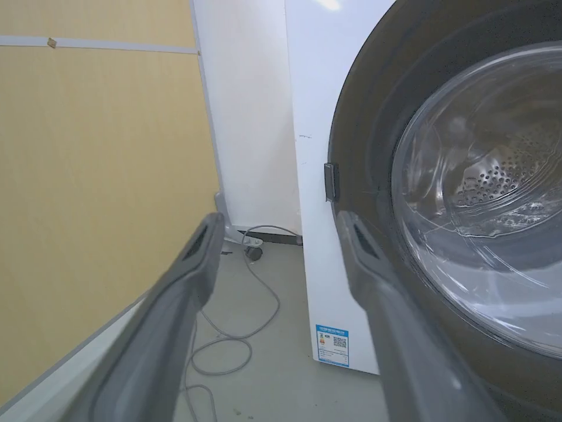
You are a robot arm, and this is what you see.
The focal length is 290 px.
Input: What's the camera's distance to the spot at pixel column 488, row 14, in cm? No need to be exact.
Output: 29 centimeters, roughly.
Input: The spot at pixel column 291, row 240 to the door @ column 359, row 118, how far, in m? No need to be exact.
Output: approx 0.89 meters
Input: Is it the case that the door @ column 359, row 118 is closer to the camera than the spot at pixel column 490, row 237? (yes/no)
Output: Yes.
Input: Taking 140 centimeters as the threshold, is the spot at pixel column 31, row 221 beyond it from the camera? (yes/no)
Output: No.
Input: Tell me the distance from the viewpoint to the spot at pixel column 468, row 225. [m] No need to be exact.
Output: Somewhere near 0.46 meters.
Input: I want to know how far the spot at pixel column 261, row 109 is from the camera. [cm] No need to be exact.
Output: It's roughly 104 centimeters from the lens.
